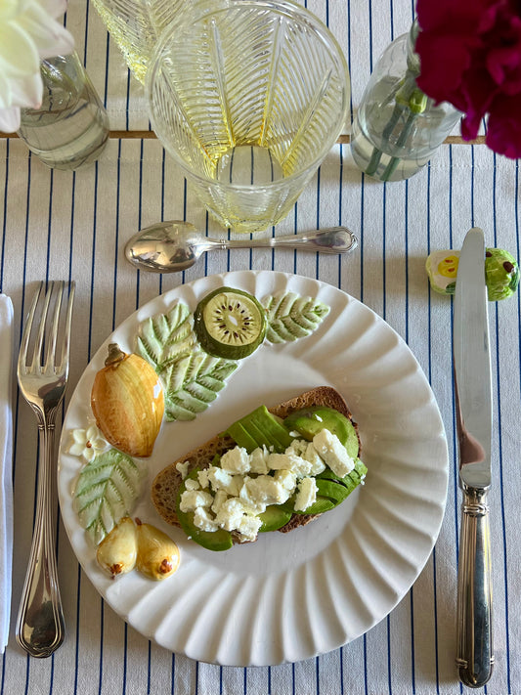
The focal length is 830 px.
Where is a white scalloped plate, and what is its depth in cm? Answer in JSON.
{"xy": [316, 555], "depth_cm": 45.0}
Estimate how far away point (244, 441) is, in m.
0.439
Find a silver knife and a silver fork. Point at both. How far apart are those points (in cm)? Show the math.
Silver knife: at (472, 461), depth ~ 45.2 cm
Silver fork: at (45, 407), depth ~ 45.6 cm
Gap across the image ~ 23.4 cm
Depth gap = 45.6 - 45.2 = 0.4 cm
Total distance = sqrt(gap across the image**2 + depth gap**2) = sqrt(23.4**2 + 0.4**2) = 23.4 cm
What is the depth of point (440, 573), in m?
0.462
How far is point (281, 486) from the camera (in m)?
0.420
